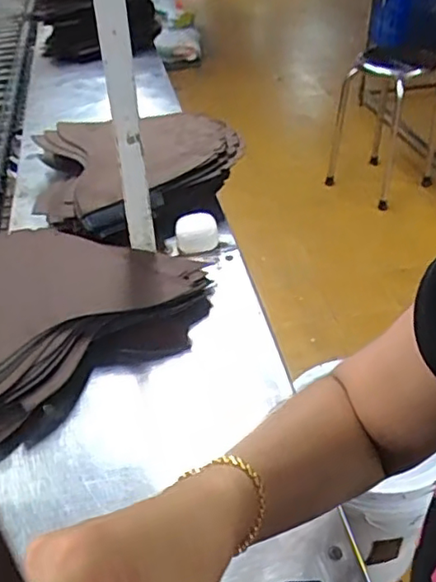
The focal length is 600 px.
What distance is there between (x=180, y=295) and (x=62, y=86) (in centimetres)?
82.8

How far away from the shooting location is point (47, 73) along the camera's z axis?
53.17 inches

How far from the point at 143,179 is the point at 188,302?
15.4 centimetres

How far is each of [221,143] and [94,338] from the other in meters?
0.376

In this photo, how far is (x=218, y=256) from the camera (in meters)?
0.745

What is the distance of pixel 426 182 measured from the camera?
2347 mm

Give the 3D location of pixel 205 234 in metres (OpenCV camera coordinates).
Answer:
(-0.016, -0.070, 0.749)

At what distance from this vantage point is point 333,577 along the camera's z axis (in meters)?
0.419

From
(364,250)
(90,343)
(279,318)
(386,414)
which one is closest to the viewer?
(386,414)

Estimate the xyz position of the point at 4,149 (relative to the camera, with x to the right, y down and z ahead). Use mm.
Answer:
(-383, -252, 1077)

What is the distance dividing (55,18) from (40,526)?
1.164m

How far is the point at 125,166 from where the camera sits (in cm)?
66.9

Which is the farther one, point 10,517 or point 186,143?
point 186,143

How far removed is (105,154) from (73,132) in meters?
0.083

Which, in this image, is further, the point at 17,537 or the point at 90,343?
the point at 90,343

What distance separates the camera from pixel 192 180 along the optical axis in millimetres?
796

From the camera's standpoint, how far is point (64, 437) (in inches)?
20.55

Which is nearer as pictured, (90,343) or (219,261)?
(90,343)

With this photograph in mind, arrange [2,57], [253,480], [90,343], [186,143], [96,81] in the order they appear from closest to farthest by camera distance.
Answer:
[253,480] → [90,343] → [186,143] → [96,81] → [2,57]

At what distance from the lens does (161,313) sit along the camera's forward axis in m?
0.618

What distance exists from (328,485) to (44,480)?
253 mm

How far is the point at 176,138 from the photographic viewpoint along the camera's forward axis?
34.01 inches

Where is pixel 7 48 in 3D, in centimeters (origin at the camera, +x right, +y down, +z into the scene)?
(-53.6, -61.2, 154.2)
